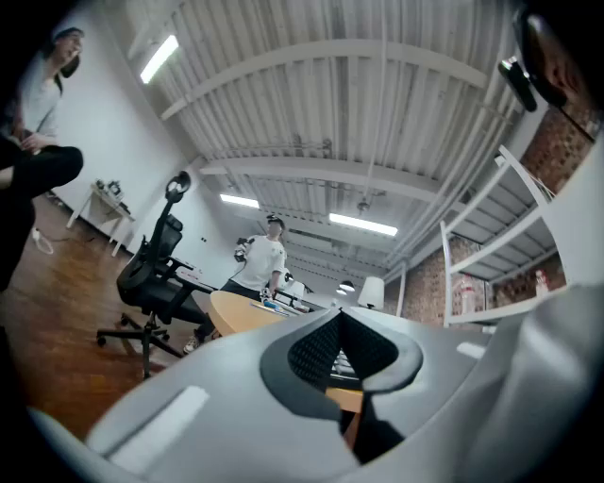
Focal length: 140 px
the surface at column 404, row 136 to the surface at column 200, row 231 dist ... 5.11 meters
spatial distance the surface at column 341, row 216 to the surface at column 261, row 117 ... 2.17 meters
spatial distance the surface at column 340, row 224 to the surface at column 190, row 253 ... 4.33 meters
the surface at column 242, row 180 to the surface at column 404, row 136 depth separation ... 1.99 meters
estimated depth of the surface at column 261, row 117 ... 1.86 meters
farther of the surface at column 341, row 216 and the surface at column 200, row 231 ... the surface at column 200, row 231
